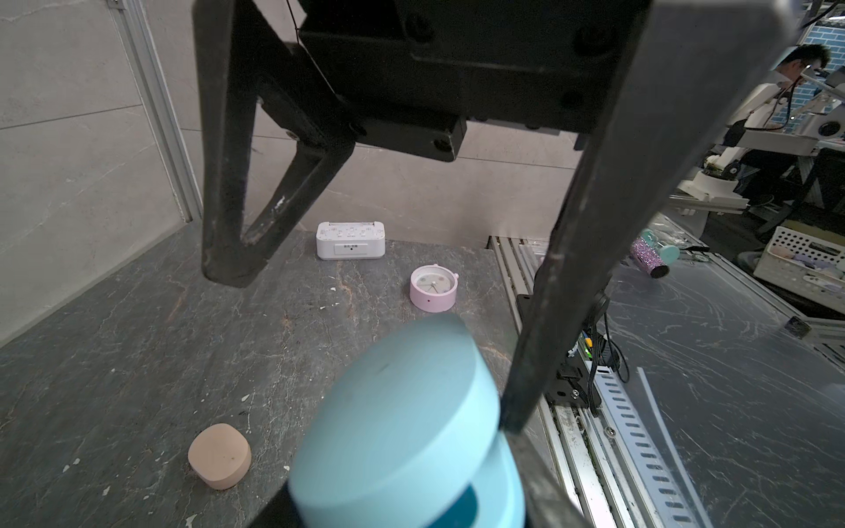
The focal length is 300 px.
**Question:** how big is the peach case lengthwise
Give it in cm. Format: JSON
**Answer:** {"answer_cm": 6}

**Question:** what is distance of the peach case to the camera
Give it in cm. Format: JSON
**Answer:** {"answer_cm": 29}

